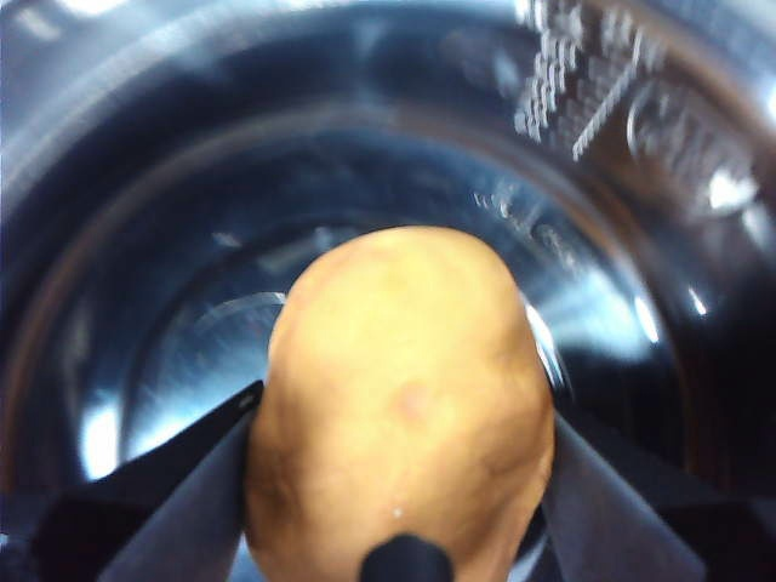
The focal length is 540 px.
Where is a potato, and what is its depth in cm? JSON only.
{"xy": [400, 400], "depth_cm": 8.7}
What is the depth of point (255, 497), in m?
0.10
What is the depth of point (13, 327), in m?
0.15
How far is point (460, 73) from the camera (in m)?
0.12
